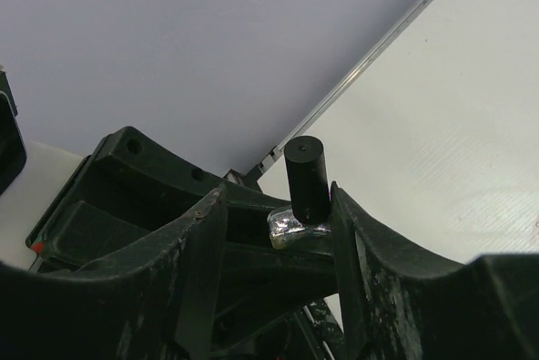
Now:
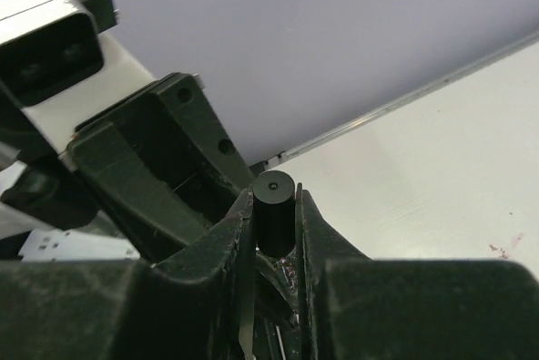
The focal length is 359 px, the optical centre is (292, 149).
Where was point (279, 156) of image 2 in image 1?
[271, 153]
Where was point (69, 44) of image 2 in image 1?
moved
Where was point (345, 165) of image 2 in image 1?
[343, 139]
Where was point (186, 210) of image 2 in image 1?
moved
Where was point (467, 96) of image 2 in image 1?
[454, 10]
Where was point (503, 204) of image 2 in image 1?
out of view
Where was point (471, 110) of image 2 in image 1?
[464, 25]
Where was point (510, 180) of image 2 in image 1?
[538, 90]
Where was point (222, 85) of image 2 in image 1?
[177, 102]
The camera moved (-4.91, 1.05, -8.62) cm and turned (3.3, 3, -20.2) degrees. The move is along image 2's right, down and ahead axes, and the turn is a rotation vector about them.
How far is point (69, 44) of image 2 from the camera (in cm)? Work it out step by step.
In image 1: it moved, so can't triangulate
Depth by eye ≈ 14.6 cm
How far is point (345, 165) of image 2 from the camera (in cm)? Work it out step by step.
In image 1: (343, 139)
Lens distortion: small
Without the rotation = (343, 139) rotated by (-3.3, -3, 20.2) degrees = (321, 174)
Shift in x = 321 - 345 = -24 px
Pixels from centre = 321 - 292 = 29 px
Depth = (focal length × move right - pixels from centre × move ahead) / shift = (359 × (-4.91) - 29 × (-8.62)) / (-24) = (-1762.69 - (-249.98)) / (-24) = -1512.71 / (-24) = 63.0 cm
